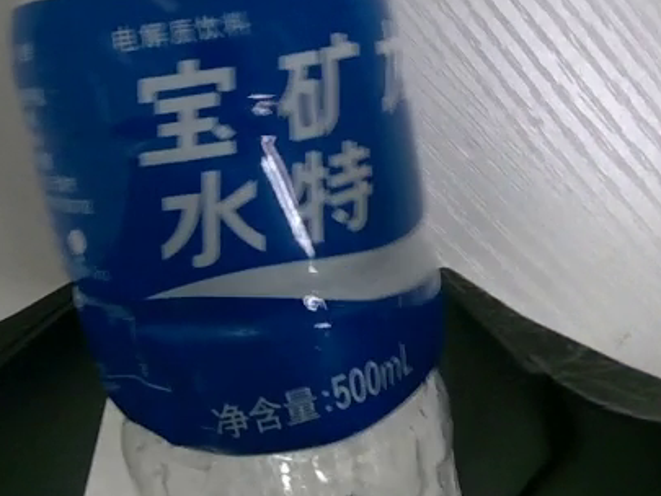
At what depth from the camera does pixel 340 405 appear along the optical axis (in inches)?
3.89

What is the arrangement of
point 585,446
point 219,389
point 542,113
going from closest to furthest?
1. point 585,446
2. point 219,389
3. point 542,113

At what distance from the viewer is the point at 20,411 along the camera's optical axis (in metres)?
0.10

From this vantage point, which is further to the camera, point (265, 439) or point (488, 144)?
point (488, 144)

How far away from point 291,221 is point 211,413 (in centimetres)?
3.2

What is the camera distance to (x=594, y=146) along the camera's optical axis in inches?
5.86

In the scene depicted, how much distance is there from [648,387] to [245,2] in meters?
0.07

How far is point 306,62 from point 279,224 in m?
0.02

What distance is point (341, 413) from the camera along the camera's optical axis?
0.10 m

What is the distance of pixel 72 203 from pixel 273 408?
0.139 feet

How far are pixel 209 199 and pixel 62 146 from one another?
0.90 inches

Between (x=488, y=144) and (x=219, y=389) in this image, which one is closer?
(x=219, y=389)

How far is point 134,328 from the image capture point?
9.4cm

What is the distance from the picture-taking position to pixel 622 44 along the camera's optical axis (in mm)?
141

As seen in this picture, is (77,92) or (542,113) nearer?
(77,92)

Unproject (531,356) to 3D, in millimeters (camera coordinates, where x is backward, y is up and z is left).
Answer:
(-92, -15, -28)

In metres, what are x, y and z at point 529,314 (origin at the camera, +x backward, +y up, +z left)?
(-0.163, -0.016, -0.049)

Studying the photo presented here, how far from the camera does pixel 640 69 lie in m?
0.14

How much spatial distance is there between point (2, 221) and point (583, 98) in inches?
5.32

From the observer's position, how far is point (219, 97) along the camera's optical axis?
84 mm

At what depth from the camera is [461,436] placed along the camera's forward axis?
0.12 m

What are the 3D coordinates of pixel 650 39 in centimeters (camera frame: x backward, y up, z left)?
(-14.1, 4.6, -7.1)

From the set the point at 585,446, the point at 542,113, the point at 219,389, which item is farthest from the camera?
the point at 542,113
